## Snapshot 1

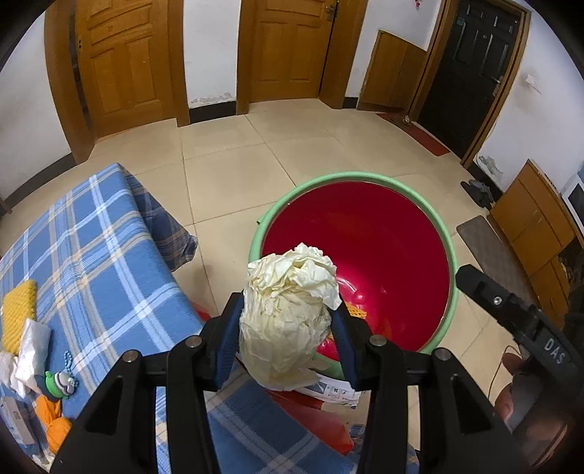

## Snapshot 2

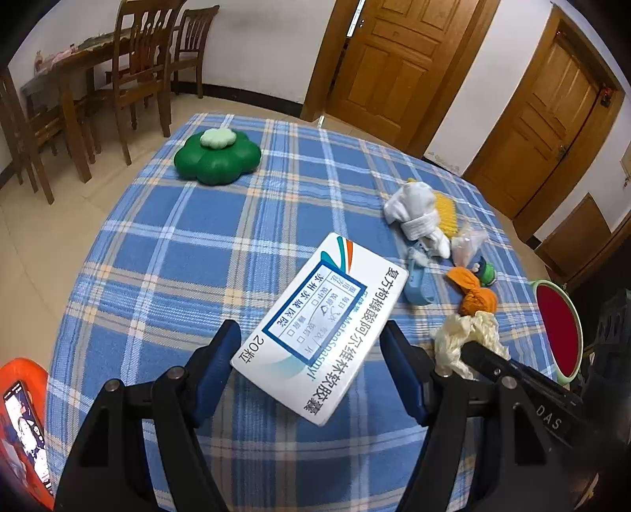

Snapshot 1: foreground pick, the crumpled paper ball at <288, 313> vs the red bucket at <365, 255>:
the crumpled paper ball
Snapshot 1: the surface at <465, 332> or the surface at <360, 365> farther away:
the surface at <465, 332>
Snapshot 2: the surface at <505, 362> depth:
11.9 cm
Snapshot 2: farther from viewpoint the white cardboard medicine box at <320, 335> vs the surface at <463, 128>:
the surface at <463, 128>
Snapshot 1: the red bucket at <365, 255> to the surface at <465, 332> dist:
79.5 cm
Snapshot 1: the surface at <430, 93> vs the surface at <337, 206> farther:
the surface at <430, 93>
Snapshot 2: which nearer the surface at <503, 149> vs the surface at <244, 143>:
the surface at <244, 143>
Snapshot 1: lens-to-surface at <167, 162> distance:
109.0 cm
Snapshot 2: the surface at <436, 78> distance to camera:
122.3 cm
